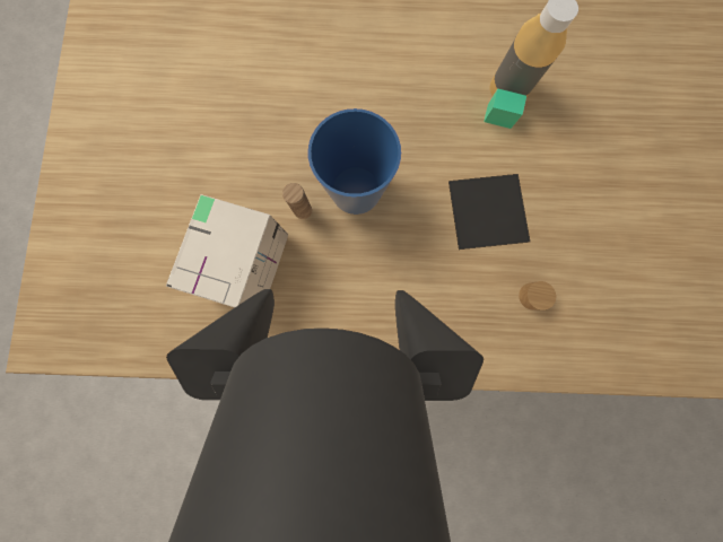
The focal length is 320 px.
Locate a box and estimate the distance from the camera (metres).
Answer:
[227,252], 0.306 metres

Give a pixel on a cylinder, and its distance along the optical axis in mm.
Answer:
(297, 200), 336 mm

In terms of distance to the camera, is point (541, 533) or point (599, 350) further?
point (541, 533)

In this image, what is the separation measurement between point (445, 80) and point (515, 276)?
27.1 centimetres

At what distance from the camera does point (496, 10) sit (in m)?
0.432

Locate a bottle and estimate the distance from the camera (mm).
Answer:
(534, 49), 332 mm

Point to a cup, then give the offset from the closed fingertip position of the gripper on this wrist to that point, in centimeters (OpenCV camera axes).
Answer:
(355, 158), offset (0.7, -14.9, 21.0)

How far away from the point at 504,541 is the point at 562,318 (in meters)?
1.291

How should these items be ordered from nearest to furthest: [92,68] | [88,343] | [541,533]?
1. [88,343]
2. [92,68]
3. [541,533]

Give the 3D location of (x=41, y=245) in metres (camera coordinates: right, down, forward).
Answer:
(-0.393, -0.031, 0.389)

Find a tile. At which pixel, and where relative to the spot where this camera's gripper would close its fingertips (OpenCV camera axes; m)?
(488, 211), offset (0.172, -0.088, 0.223)

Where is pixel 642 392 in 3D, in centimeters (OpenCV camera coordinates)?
(32.7, 14.1, 36.8)

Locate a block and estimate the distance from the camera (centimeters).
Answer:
(505, 108), 38.1 centimeters

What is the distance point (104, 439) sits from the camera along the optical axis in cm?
123.2

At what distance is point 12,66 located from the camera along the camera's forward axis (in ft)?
4.706

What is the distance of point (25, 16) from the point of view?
4.812ft

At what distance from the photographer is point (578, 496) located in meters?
1.211

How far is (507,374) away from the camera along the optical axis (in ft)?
1.216

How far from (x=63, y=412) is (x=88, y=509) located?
37.7cm

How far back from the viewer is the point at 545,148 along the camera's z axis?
1.334 ft

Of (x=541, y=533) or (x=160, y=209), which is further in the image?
(x=541, y=533)

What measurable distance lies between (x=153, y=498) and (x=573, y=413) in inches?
65.29

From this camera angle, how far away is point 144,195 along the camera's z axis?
39.7cm
